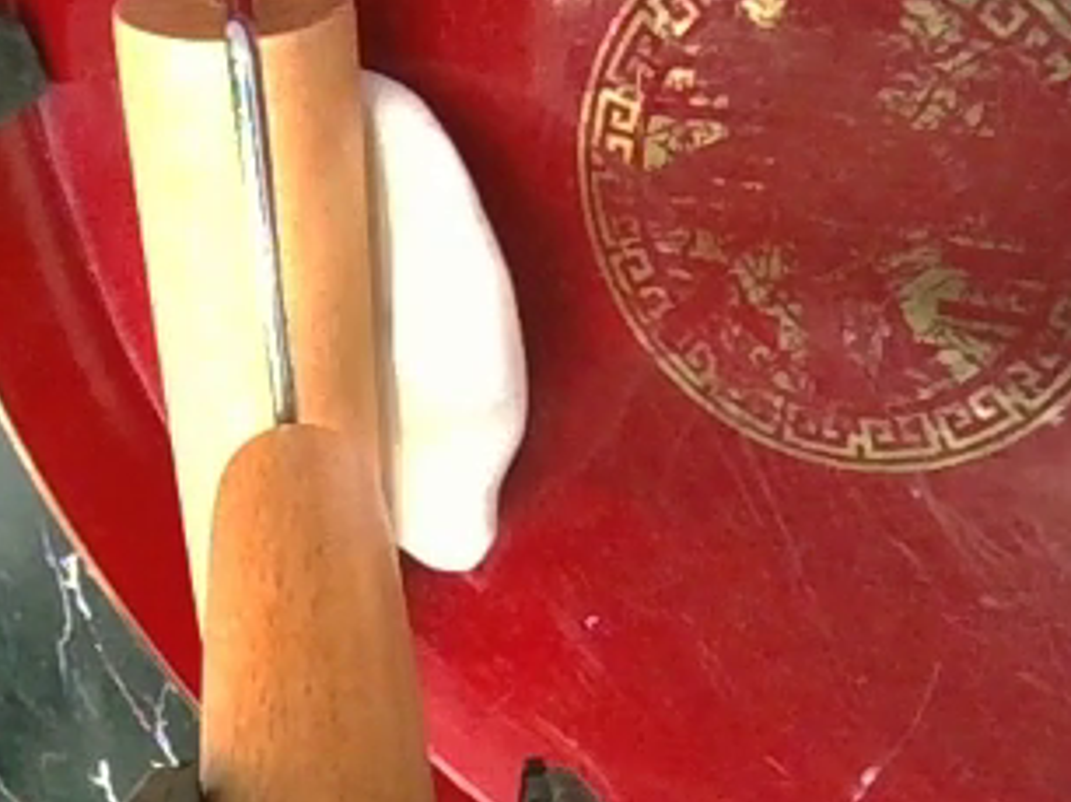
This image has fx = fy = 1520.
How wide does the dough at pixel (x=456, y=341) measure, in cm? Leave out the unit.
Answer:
1.7
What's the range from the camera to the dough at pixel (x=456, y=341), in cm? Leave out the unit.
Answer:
20.8
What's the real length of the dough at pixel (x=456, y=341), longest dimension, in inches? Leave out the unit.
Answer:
2.6
